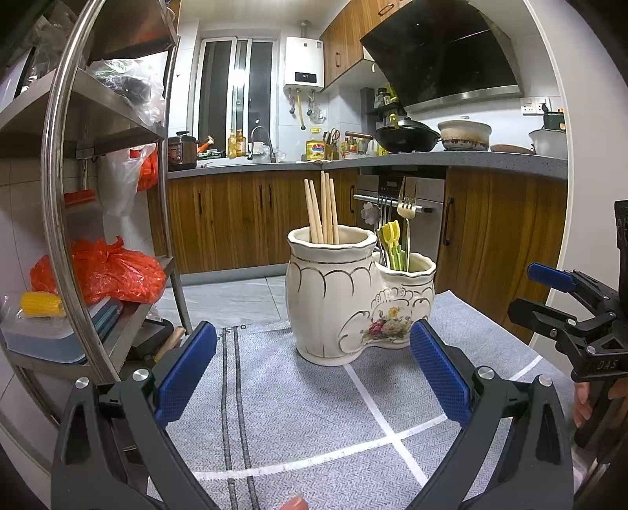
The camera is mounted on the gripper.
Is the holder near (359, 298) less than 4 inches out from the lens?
no
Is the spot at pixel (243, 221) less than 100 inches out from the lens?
yes
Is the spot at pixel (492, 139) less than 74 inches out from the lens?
yes
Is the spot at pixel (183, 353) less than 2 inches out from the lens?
no
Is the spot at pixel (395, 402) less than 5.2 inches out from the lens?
no
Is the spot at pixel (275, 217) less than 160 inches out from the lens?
yes
